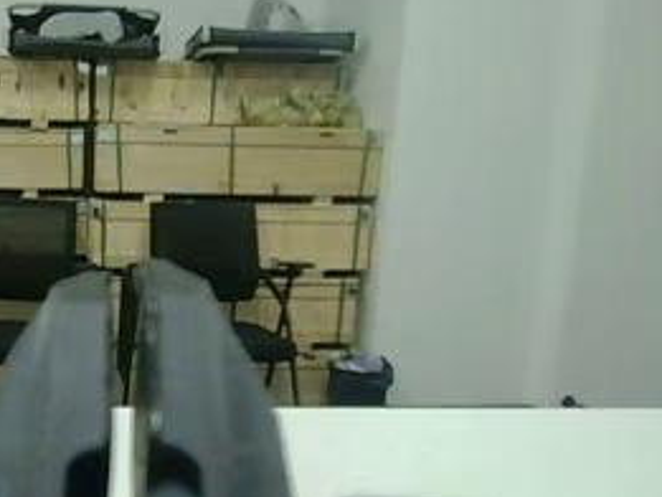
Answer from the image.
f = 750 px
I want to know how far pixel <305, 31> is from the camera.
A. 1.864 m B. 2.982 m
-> B
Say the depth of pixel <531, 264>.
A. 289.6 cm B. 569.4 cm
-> A
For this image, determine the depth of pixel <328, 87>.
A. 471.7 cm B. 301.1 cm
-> B
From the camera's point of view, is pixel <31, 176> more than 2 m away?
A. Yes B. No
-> A
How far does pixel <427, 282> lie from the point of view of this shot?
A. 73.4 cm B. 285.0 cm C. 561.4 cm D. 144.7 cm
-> B
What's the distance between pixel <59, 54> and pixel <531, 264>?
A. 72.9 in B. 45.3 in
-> A
